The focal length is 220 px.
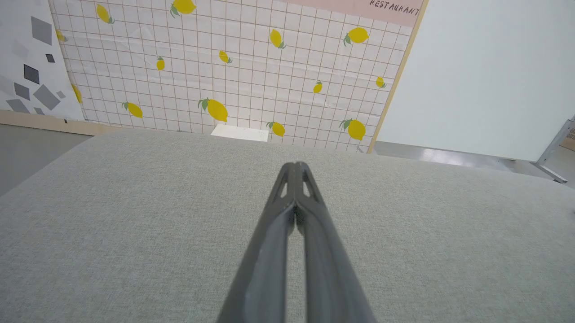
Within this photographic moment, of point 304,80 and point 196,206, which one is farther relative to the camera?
point 304,80

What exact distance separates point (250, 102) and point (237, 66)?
0.146 meters

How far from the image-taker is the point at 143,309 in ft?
0.536

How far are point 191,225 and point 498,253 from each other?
367 mm

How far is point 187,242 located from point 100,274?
0.237 feet

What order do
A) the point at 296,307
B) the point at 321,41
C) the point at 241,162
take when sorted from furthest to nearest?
1. the point at 321,41
2. the point at 241,162
3. the point at 296,307

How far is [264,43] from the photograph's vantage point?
772 millimetres

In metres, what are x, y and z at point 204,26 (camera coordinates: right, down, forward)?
(-0.280, -0.436, 0.741)

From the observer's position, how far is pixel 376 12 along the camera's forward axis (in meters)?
0.724

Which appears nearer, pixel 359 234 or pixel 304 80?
pixel 359 234

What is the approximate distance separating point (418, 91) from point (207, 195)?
1103 millimetres

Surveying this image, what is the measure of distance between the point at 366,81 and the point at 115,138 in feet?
2.644

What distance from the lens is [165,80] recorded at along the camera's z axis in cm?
83.9

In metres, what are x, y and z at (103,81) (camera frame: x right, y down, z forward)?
(-0.722, -0.283, 0.843)

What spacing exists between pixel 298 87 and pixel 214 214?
0.699 meters

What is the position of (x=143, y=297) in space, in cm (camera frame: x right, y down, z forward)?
(-11.5, 11.7, 17.0)

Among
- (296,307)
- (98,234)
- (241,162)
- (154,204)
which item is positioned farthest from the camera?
(241,162)

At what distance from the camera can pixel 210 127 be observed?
94.7cm

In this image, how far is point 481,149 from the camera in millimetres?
1199

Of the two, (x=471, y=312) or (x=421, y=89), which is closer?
(x=471, y=312)

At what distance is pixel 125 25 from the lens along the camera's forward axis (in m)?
0.737

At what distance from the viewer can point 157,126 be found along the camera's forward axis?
0.940m

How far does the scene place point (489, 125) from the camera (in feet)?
3.675
